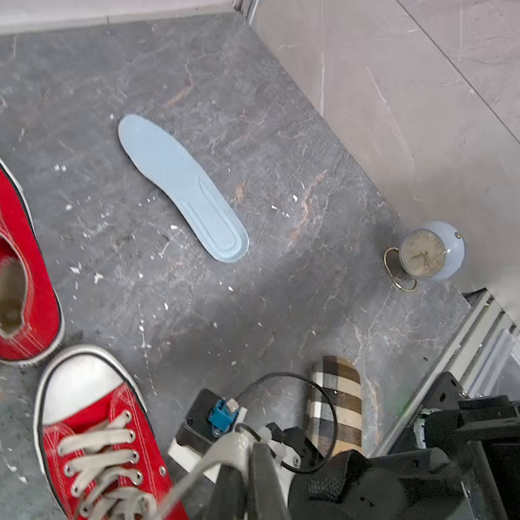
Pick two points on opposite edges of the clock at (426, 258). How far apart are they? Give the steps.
Physical span ~ 8.1 cm
Edges: (411, 231), (439, 280)
Apparent span = sqrt((439 - 411)**2 + (280 - 231)**2) = 56 px
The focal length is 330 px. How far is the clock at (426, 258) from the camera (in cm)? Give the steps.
Depth = focal length * physical span / apparent span = 330 * 8.1 / 56 = 47.7 cm
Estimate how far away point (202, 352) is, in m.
0.38
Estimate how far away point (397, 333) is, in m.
0.50
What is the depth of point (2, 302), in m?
0.28
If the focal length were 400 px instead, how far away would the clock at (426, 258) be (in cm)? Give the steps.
Depth = focal length * physical span / apparent span = 400 * 8.1 / 56 = 57.9 cm
